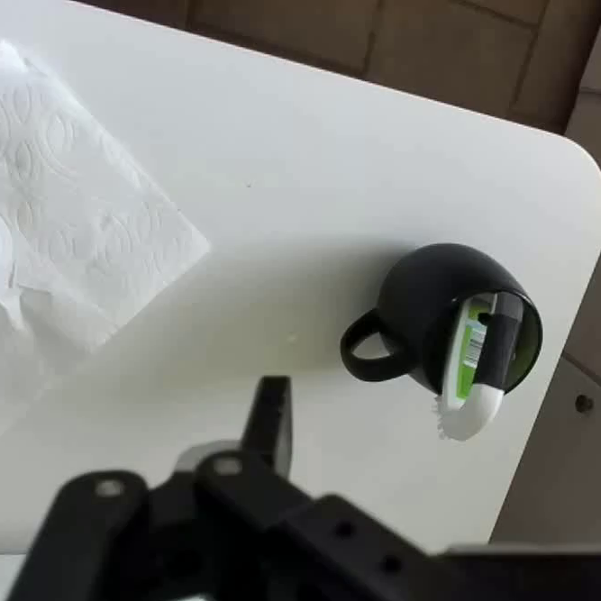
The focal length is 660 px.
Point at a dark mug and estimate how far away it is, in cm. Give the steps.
Position in the image: (446, 273)
Opposite edges: (432, 390), (458, 244)
Size in the image = sqrt((458 - 432)**2 + (390 - 244)**2) = 148 px
Actual size ~ 10.6 cm
Depth = focal length * actual size / size in the image = 660 * 10.6 / 148 = 47.3 cm
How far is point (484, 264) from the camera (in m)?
0.452
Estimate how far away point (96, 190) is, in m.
0.436
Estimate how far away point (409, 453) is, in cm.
60.1
